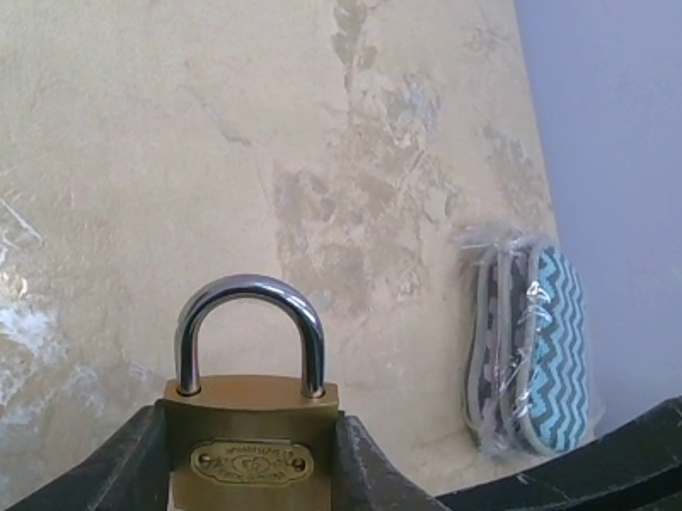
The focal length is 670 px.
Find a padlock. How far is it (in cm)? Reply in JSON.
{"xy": [248, 435], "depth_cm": 14.0}
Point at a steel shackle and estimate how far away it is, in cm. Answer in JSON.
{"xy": [239, 287], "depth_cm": 13.1}
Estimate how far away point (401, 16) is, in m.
0.460
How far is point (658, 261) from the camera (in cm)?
62.0
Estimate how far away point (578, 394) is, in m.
0.456
